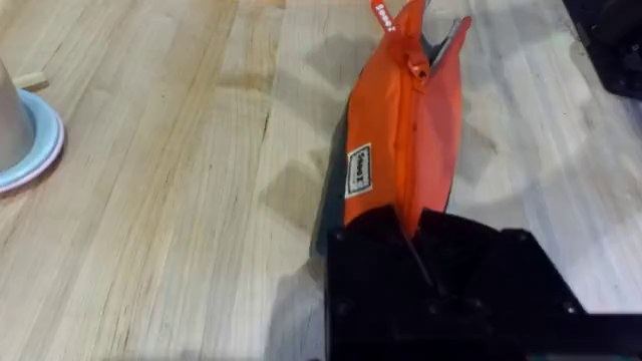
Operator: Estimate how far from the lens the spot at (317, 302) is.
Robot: 23.5cm.
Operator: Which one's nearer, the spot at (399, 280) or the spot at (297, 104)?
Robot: The spot at (399, 280).
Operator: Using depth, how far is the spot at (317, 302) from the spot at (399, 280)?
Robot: 13.1cm.
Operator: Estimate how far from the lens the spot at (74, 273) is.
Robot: 21.3cm.
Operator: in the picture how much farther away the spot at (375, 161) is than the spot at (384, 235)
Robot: 7.2cm.
